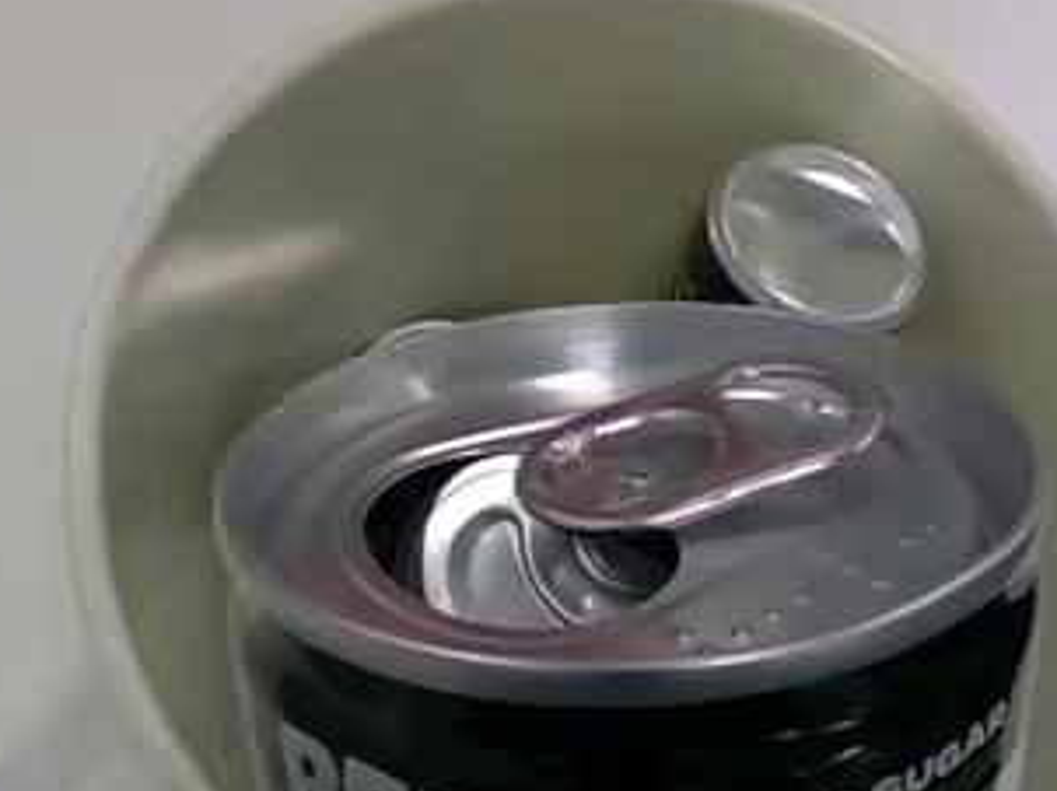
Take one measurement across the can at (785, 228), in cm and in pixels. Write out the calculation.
Actual size ≈ 5.1 cm
Edge pixels: (703, 214), (920, 252)
Apparent size = √((920 - 703)² + (252 - 214)²) = 220 px
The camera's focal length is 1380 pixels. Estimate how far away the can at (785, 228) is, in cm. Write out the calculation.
Distance from the camera = focal length × actual size / apparent size = 1380 × 5.1 / 220 = 32.0 cm
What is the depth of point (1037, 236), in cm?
29.7
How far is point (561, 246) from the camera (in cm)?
34.7
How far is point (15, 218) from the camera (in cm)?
47.7
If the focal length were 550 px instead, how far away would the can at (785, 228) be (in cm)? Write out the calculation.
Distance from the camera = focal length × actual size / apparent size = 550 × 5.1 / 220 = 12.8 cm
